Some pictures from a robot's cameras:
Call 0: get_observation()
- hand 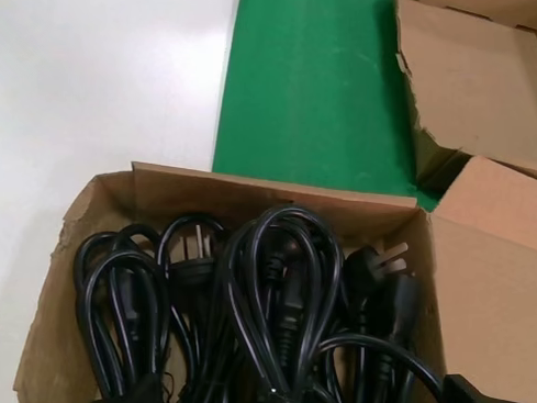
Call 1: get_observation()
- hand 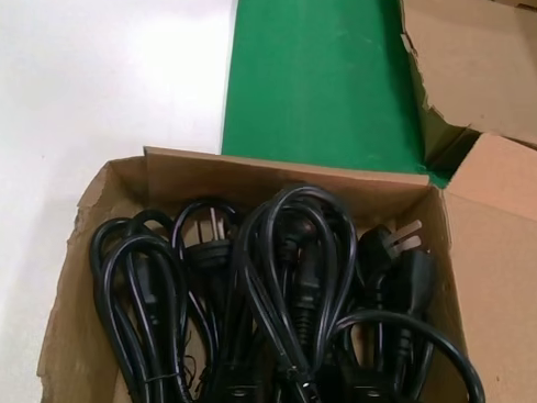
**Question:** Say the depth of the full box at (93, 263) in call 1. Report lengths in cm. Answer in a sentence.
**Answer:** Measured from the camera, the full box at (93, 263) in call 1 is 23.1 centimeters away.

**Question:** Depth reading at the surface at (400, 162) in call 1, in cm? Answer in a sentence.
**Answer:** The camera is separated from the surface at (400, 162) in call 1 by 34.3 centimeters.

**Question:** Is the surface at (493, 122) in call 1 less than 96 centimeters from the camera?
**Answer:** yes

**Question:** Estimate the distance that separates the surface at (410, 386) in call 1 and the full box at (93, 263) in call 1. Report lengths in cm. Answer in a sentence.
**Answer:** The actual distance between the surface at (410, 386) in call 1 and the full box at (93, 263) in call 1 is close to 18.4 centimeters.

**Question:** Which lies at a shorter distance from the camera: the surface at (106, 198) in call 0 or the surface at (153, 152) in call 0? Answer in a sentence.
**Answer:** Weighing the surface at (106, 198) in call 0 against the surface at (153, 152) in call 0 for camera distance, the nearer is the surface at (106, 198) in call 0.

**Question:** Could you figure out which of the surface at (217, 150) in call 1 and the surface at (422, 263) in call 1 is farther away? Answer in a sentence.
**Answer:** Of the surface at (217, 150) in call 1 and the surface at (422, 263) in call 1, the more remote from the camera is the surface at (217, 150) in call 1.

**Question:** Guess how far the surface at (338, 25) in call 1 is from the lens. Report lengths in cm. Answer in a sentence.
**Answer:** From where the picture was taken, the surface at (338, 25) in call 1 is about 40.7 centimeters away.

